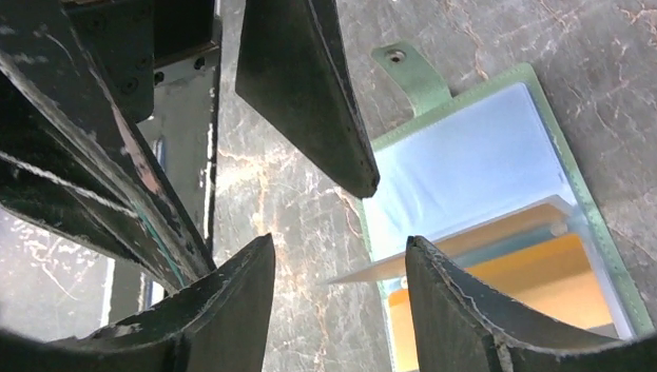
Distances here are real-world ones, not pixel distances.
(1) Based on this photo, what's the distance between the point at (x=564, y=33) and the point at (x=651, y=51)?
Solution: around 1.5 inches
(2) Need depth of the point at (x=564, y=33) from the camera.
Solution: around 8.1 inches
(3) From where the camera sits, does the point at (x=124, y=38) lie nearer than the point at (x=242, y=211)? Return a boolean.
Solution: true
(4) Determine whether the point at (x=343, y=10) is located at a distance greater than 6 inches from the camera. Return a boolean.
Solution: true
